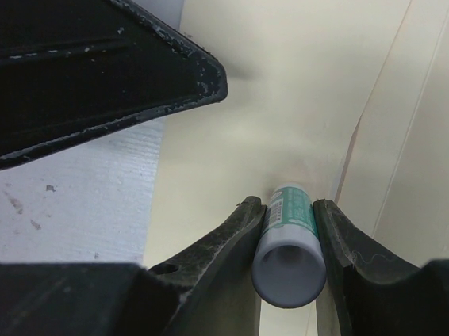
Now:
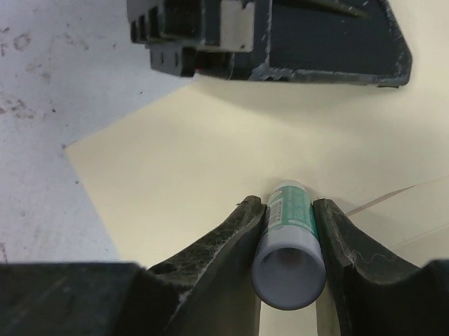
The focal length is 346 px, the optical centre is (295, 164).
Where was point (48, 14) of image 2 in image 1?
out of view
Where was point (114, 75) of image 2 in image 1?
hidden
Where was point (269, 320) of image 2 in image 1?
hidden
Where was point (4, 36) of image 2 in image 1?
out of view
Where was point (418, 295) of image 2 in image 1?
on the gripper
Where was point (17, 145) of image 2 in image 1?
out of view
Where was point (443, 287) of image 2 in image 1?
on the gripper
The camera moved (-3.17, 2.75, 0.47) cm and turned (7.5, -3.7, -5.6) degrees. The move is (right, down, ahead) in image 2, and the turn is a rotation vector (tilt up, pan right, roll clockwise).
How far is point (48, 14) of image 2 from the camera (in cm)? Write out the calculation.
Match in image 1: out of view, so can't triangulate
Estimated depth ≈ 16.2 cm
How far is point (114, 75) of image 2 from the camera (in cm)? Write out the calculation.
Match in image 1: hidden, so can't triangulate
Estimated depth ≈ 16.3 cm
